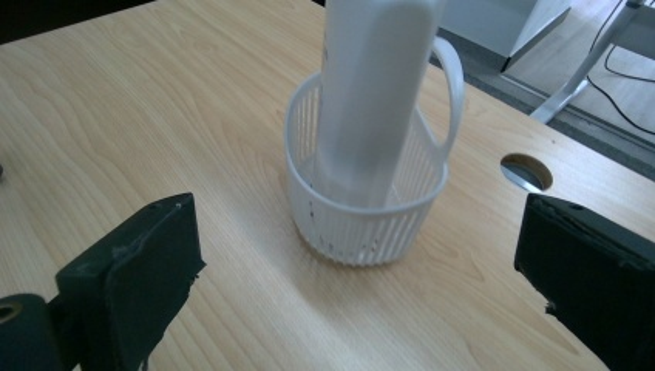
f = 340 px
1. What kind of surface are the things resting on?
They are resting on a light wood-grain tabletop.
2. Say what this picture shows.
A white bottle stands in a white slotted plastic basket on a wooden table, with dark gripper fingers on either side.
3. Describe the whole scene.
A white plastic basket with a looped handle sits on a light wood-grain table and holds a white bottle. Two dark gripper fingers reach in from the lower left and right, and there is a round hole in the tabletop on the right. Beyond the table edge, a floor with black cables can be seen.
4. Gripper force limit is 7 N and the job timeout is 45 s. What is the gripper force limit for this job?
7 N
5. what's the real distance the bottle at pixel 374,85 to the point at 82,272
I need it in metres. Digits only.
0.13
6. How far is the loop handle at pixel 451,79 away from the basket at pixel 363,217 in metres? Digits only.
0.09
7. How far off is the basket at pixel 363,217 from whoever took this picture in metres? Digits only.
0.20
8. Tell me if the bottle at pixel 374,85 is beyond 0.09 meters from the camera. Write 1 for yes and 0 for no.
1
